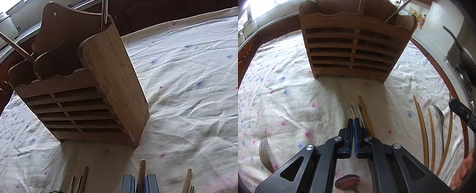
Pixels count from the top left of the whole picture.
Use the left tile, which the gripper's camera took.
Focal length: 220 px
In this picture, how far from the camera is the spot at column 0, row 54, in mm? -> It's about 1432 mm away.
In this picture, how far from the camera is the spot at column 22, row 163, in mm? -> It's about 332 mm away.
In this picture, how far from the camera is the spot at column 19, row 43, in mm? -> It's about 1448 mm away.
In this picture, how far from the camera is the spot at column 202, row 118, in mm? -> It's about 243 mm away.
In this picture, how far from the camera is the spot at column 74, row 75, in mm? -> It's about 208 mm away.
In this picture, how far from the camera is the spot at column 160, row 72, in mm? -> It's about 359 mm away.
